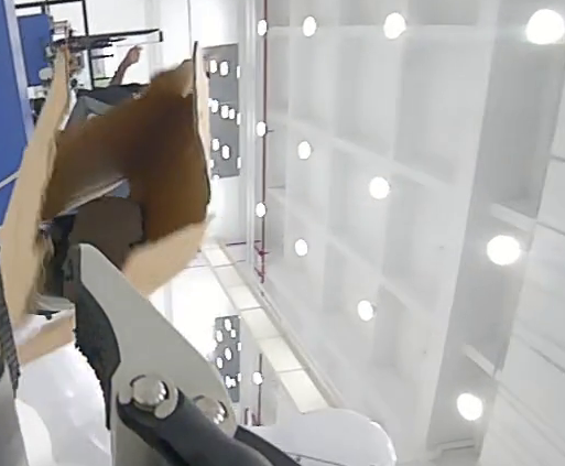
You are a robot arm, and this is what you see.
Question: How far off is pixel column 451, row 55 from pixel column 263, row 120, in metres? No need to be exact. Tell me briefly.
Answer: Pixel column 263, row 120 and pixel column 451, row 55 are 3.2 m apart.

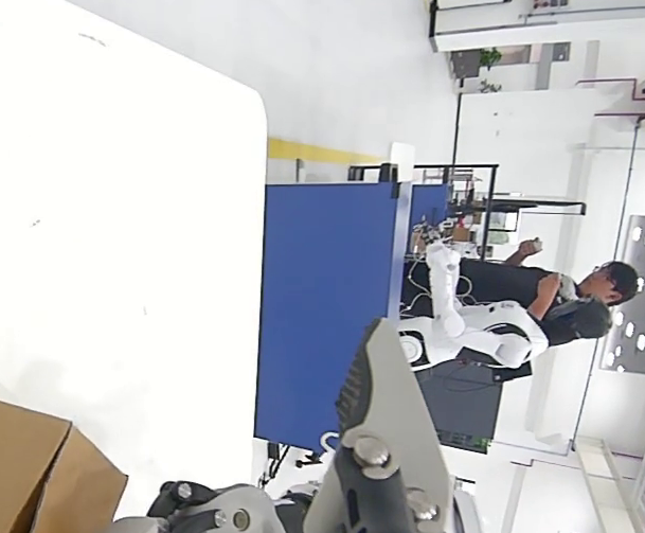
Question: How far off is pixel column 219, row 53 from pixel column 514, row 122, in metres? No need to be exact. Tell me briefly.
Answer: Pixel column 514, row 122 and pixel column 219, row 53 are 6.4 m apart.

